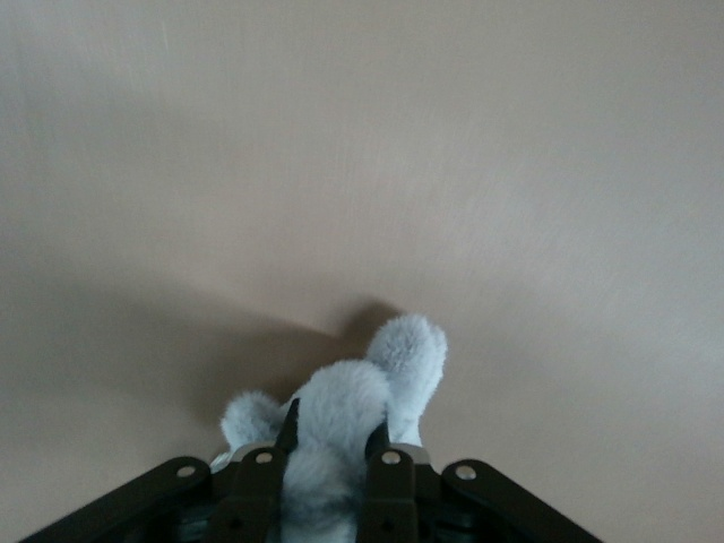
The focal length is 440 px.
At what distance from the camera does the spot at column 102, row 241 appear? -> I'd say 0.157 metres.
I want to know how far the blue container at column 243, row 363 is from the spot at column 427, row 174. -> I'd need a view that shows the blue container, and this one doesn't.
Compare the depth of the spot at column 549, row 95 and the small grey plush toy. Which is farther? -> I'd go with the spot at column 549, row 95.
